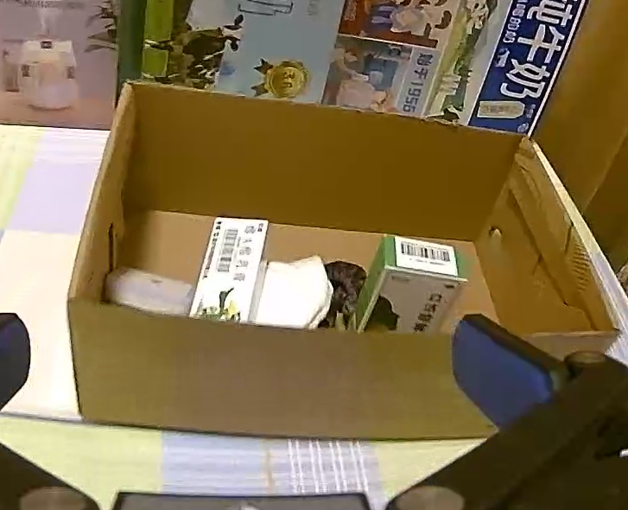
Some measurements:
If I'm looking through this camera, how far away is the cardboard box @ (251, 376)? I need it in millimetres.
Around 363 millimetres.
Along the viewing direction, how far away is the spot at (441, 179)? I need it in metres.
0.542 metres.
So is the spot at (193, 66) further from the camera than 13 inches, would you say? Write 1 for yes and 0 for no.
1
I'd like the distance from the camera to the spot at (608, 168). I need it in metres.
Somewhere near 0.980 metres.
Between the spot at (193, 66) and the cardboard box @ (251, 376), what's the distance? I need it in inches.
Best guess: 13.1 inches.
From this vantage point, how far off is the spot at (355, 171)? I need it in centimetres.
About 52.8 centimetres.
